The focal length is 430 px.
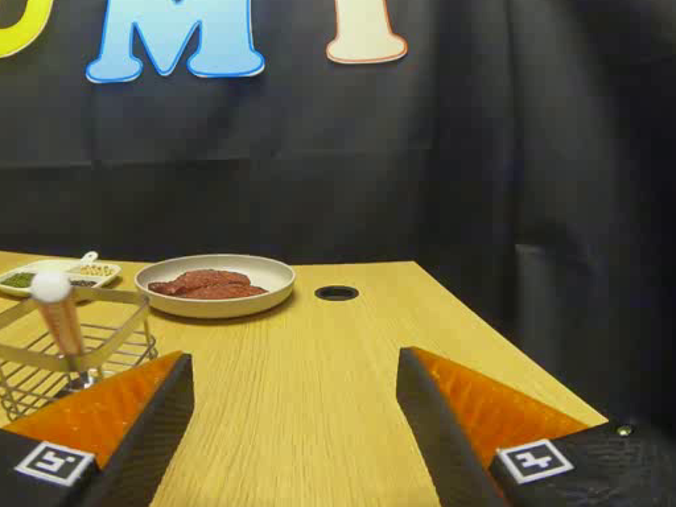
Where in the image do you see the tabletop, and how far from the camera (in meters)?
(292, 461), 0.209 meters

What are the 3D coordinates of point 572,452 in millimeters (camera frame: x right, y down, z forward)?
(52, 53, 76)

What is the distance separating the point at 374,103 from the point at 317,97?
108mm

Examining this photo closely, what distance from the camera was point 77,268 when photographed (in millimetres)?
533

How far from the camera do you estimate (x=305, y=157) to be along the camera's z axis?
0.767 metres

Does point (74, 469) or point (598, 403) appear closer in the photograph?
point (74, 469)

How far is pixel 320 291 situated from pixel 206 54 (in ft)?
1.786

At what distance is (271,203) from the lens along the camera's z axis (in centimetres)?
77.5

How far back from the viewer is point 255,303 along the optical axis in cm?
44.0

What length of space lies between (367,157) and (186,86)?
37.1 cm

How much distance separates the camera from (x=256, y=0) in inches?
27.10

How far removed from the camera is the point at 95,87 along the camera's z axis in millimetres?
666

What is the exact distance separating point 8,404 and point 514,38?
0.977 metres

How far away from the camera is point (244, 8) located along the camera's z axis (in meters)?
0.687

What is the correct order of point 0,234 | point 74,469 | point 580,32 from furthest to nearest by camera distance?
1. point 0,234
2. point 580,32
3. point 74,469

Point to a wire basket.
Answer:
[67, 351]

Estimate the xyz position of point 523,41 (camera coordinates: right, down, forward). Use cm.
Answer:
(37.8, -45.6, 69.7)

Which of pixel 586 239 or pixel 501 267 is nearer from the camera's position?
pixel 586 239

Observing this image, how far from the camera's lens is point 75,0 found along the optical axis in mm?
609
